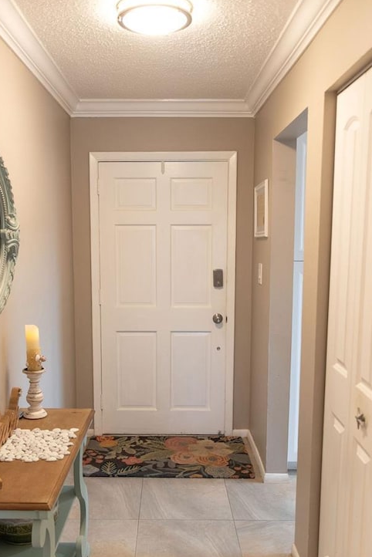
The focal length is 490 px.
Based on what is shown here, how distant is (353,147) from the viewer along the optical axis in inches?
67.7

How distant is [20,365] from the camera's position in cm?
224

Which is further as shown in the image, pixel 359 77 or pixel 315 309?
pixel 315 309

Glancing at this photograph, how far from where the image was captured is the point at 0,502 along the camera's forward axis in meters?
1.43

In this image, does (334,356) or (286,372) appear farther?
(286,372)

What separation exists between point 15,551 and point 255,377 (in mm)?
2015

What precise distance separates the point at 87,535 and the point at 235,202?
2.31 meters

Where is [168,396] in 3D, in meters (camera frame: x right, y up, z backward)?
(-0.13, -0.89, -3.65)

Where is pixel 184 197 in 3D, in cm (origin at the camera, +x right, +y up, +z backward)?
(-1, 57, -354)

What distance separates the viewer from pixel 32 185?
2.51 m

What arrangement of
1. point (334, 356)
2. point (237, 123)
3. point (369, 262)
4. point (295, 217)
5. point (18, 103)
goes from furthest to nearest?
point (237, 123) > point (295, 217) > point (18, 103) > point (334, 356) > point (369, 262)

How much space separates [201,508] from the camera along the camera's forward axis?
270cm

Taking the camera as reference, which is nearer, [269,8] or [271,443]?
[269,8]

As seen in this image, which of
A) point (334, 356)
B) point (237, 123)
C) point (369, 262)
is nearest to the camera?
point (369, 262)

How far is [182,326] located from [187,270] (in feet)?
1.37

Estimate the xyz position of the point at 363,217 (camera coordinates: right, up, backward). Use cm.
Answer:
(57, 20, -162)

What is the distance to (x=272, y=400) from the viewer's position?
9.66 feet

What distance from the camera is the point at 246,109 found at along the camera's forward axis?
3387mm

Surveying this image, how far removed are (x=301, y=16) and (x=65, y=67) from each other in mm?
1277

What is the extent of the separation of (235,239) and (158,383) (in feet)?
3.96

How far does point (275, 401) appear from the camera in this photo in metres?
2.94

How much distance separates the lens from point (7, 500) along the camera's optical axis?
144 centimetres

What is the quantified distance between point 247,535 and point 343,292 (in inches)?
57.0
